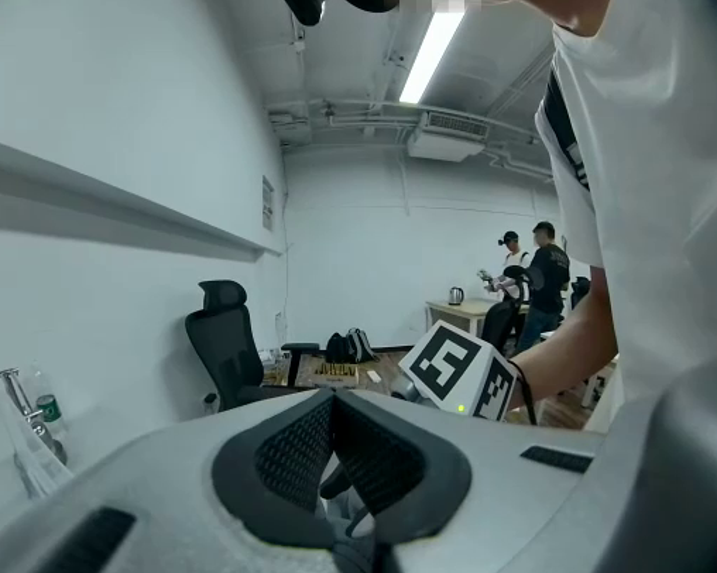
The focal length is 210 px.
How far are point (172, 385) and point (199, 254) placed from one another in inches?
28.83

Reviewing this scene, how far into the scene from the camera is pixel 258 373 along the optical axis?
1.165 meters

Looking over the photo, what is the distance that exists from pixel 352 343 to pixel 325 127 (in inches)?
97.53

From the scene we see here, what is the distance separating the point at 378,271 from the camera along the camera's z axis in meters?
2.555

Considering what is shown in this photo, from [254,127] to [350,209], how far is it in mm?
1345

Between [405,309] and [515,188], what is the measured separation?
7.986ft

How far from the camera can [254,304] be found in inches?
68.48

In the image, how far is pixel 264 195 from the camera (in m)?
1.686

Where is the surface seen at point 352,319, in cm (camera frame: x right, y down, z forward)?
(-7.3, 40.1, 256.7)

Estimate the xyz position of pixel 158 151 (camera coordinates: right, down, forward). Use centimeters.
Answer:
(-73.4, -52.5, 51.8)

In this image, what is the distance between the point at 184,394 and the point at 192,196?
39.27 inches

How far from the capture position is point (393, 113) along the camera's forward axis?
1909 millimetres

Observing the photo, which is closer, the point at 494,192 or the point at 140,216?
the point at 140,216

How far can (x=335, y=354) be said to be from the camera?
7.912 feet

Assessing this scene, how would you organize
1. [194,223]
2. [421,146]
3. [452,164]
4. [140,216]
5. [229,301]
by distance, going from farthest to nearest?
[452,164], [421,146], [229,301], [194,223], [140,216]

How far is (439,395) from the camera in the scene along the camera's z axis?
0.506 feet

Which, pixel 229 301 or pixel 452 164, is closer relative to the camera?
pixel 229 301

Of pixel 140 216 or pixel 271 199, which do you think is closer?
pixel 140 216

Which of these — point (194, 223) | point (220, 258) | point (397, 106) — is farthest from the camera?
point (397, 106)

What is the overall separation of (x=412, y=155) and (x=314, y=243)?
1.608 metres

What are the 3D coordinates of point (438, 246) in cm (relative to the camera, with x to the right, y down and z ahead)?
(99.9, -49.8, 262.1)

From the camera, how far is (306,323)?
2.496 m

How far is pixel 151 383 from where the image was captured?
0.614m
